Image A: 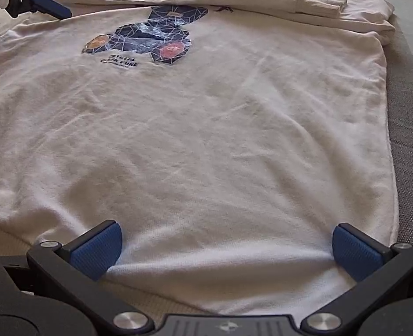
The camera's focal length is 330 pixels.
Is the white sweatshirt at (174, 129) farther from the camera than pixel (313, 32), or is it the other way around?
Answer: pixel (313, 32)
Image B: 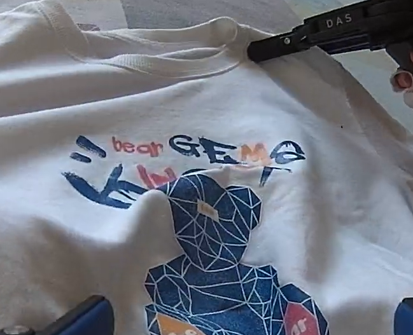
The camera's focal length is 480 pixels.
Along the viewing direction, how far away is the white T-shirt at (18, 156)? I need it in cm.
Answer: 22.6 cm
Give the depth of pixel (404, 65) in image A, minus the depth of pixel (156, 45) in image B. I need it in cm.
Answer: -11.0 cm
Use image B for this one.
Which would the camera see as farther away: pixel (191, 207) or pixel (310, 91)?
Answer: pixel (310, 91)
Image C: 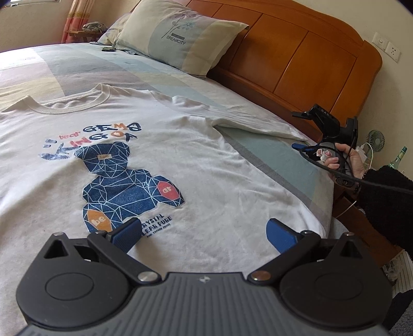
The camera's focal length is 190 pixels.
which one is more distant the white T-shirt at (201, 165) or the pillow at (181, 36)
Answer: the pillow
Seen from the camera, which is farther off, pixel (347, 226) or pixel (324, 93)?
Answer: pixel (324, 93)
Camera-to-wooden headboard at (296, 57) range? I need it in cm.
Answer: 66.0 cm
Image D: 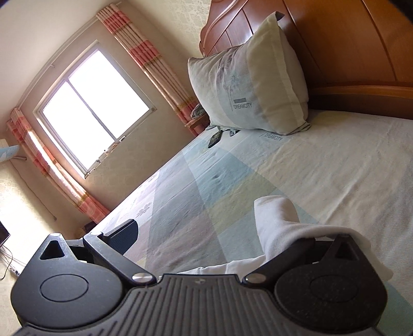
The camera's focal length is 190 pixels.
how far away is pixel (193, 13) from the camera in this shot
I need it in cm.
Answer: 101.4 cm
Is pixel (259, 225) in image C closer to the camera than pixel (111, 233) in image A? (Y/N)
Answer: N
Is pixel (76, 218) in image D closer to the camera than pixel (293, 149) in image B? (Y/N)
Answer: N
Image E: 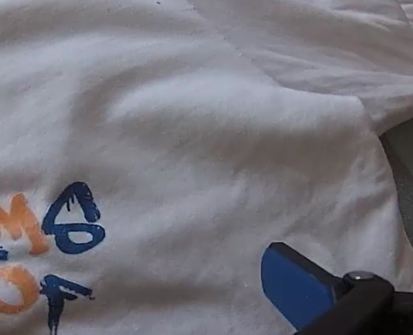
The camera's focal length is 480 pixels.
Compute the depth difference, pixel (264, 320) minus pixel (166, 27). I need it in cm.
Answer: -2.8 cm
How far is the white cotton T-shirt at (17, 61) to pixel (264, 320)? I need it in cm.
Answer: 14.0 cm
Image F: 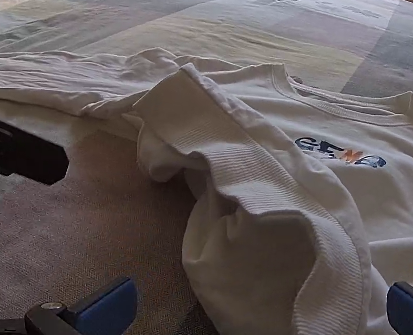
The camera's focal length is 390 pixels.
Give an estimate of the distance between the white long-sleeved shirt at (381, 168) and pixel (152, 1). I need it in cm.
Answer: 64.3 cm
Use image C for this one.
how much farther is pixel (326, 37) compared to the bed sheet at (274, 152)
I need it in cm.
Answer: 17.4 cm
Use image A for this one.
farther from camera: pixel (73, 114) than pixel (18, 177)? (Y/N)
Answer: Y
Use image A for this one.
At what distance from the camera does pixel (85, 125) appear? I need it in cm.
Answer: 20.2 cm
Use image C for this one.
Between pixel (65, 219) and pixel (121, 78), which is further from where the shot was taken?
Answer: pixel (121, 78)
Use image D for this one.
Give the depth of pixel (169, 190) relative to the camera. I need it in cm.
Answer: 87.6 cm
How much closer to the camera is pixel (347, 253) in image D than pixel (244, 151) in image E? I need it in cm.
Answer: 12.7 cm
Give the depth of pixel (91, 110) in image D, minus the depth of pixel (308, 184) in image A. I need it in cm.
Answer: 203.7 cm
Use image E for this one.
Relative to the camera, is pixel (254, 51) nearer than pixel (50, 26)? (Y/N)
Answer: N
